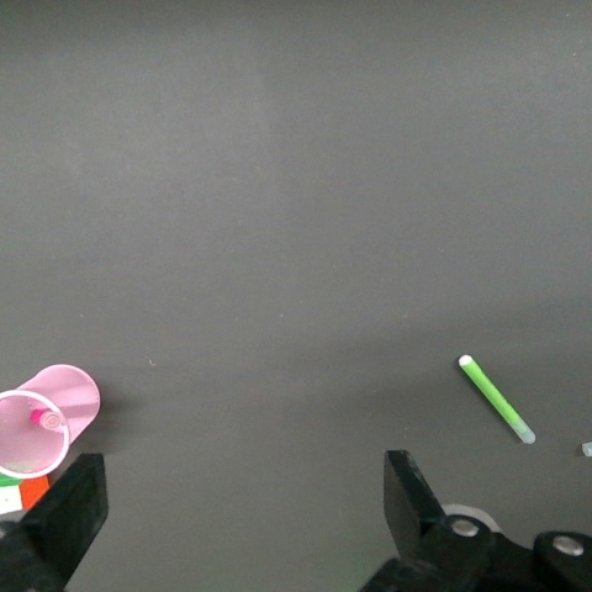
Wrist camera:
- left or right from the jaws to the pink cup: left
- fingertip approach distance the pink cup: 34.1 cm
